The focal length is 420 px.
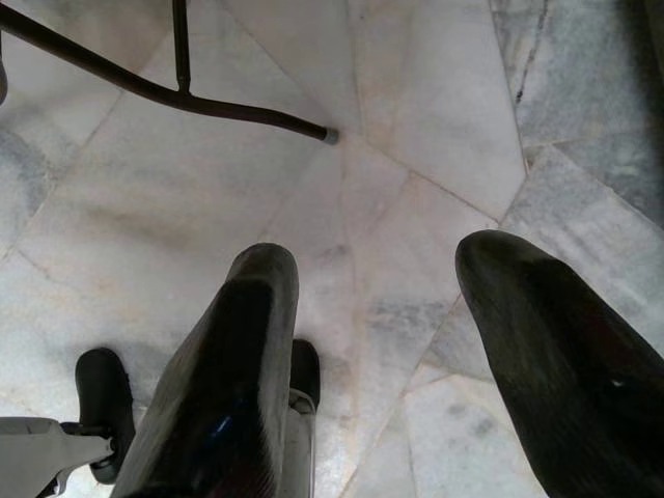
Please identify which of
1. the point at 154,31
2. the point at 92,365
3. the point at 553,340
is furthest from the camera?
the point at 154,31

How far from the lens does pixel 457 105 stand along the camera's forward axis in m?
0.695

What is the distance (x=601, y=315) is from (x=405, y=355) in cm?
60.4

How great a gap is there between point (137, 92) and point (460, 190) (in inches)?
18.88

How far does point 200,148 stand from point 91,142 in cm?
17.6

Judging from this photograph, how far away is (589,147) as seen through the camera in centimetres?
69.5

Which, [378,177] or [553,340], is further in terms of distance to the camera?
[378,177]

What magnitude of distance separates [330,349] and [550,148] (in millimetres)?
483

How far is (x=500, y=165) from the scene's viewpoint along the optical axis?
684 mm

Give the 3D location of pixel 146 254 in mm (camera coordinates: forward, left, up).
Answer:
(653, 290, -16)

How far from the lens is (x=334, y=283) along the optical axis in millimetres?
654

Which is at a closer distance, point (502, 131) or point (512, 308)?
point (512, 308)

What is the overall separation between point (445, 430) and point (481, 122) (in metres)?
0.489

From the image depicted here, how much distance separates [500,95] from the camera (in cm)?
69.9

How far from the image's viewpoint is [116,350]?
0.637 meters

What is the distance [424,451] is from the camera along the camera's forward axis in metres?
0.630

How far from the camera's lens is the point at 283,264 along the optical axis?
91 millimetres

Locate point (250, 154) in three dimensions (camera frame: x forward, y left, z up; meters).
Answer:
(0.675, 0.133, 0.145)

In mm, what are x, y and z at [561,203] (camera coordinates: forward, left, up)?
(683, -371, 66)

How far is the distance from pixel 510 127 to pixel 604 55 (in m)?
0.211

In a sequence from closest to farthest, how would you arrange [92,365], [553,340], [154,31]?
[553,340] → [92,365] → [154,31]

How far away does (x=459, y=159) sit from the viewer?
0.682m
